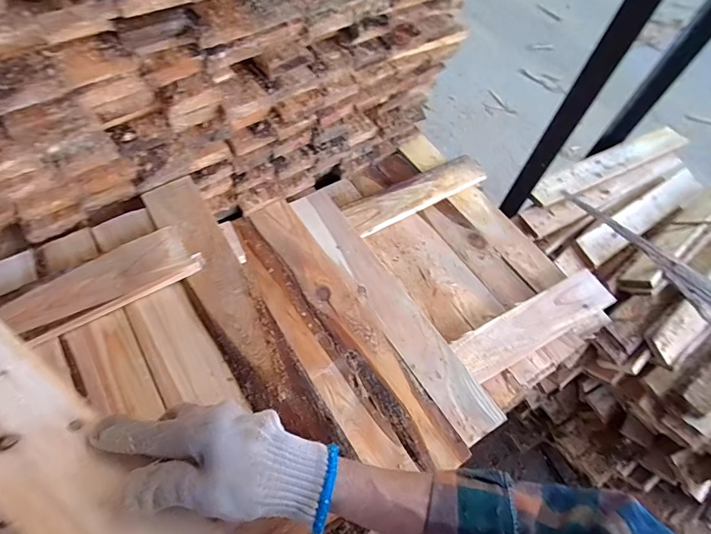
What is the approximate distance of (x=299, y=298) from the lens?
0.630 m

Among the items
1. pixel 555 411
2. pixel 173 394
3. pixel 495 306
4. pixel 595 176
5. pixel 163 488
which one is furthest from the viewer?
pixel 555 411

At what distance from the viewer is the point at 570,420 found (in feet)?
3.796

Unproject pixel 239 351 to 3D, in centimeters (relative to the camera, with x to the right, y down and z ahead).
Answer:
(-13.4, 9.8, 46.4)

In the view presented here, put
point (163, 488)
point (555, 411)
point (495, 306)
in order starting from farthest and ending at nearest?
point (555, 411) > point (495, 306) > point (163, 488)

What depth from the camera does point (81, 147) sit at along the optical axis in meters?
0.465

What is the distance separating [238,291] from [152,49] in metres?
0.298

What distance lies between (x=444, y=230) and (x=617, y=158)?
0.636 metres

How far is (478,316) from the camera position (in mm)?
677

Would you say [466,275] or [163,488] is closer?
[163,488]

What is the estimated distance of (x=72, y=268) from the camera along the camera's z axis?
48.9 cm

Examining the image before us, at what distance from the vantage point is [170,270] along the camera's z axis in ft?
1.627

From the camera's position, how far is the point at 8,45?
0.360 meters

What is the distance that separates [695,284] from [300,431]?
958 mm

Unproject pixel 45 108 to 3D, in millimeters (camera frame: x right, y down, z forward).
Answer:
(-322, -165, 415)

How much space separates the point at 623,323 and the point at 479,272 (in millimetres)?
401

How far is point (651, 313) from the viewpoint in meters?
0.872

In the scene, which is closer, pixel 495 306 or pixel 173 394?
pixel 173 394

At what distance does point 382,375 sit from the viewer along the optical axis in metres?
0.575

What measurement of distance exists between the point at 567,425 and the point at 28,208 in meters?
1.331

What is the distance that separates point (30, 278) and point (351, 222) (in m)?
0.474

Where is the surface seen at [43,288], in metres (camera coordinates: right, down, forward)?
(-0.365, 0.026, 0.468)

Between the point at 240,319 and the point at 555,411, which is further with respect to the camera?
the point at 555,411
